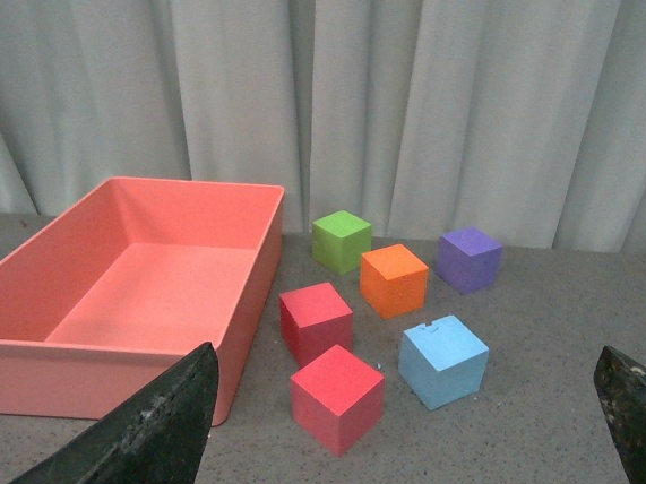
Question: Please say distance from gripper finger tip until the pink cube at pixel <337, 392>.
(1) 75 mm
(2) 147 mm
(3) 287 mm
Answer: (3)

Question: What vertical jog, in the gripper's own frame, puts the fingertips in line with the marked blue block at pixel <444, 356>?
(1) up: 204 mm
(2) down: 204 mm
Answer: (2)

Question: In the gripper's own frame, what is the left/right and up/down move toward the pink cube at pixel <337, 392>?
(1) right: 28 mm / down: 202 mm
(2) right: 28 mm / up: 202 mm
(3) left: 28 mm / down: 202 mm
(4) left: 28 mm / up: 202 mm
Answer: (3)

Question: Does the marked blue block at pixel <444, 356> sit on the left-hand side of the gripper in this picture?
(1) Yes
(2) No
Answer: (2)

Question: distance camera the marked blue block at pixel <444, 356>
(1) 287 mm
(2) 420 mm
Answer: (2)

